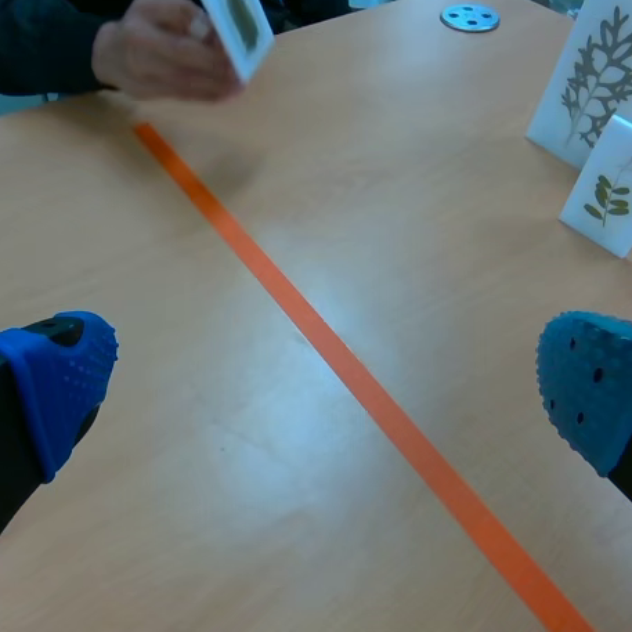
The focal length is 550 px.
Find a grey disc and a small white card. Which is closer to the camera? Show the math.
Grey disc: at (468, 17), depth ≈ 69.6 cm
Small white card: at (631, 172), depth ≈ 39.1 cm
Comparison: 39.1 < 69.6
Closer to the camera: small white card
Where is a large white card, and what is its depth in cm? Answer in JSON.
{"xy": [628, 43], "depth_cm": 43.2}
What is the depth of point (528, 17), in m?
0.67
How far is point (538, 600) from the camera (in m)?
0.28
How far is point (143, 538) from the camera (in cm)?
30.1
